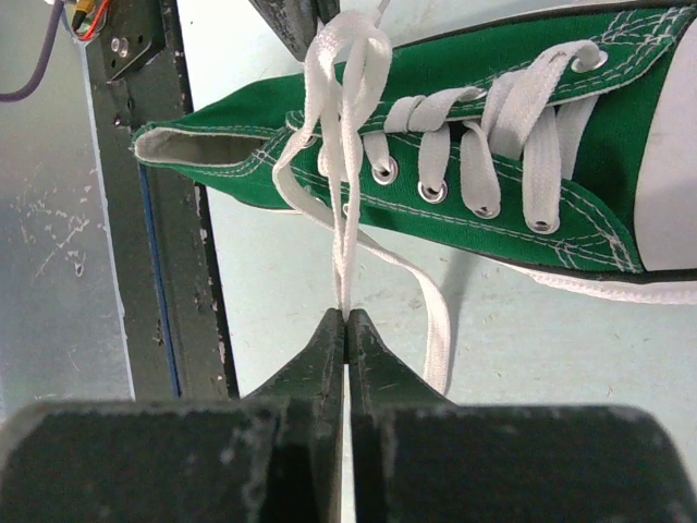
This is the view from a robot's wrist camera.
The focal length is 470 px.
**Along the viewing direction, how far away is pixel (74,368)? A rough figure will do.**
It's 45 cm away.

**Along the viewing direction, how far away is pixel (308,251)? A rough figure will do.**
It's 26 cm away.

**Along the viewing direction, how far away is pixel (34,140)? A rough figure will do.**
It's 47 cm away.

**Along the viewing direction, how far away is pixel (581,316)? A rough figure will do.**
It's 18 cm away.

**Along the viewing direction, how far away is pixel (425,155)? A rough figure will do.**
It's 15 cm away.

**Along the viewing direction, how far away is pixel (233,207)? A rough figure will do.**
It's 30 cm away.

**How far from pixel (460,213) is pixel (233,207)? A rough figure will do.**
Around 18 cm.

